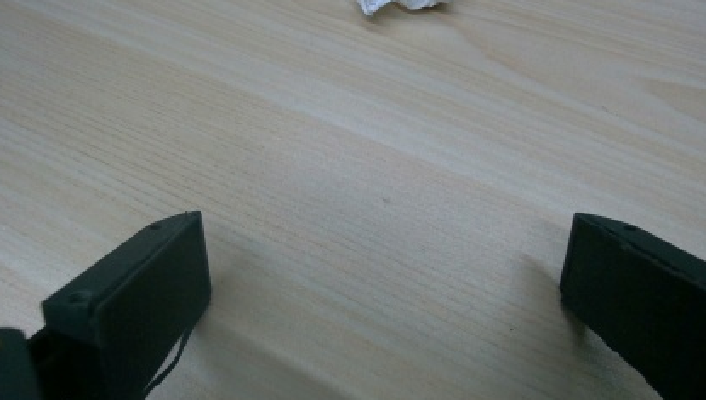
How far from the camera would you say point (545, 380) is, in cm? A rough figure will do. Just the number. 9
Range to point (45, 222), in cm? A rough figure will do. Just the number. 11
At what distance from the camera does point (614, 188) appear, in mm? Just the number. 113
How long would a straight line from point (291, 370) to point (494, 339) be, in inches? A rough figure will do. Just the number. 2
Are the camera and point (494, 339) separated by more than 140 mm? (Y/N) N
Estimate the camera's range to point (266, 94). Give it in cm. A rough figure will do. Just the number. 13
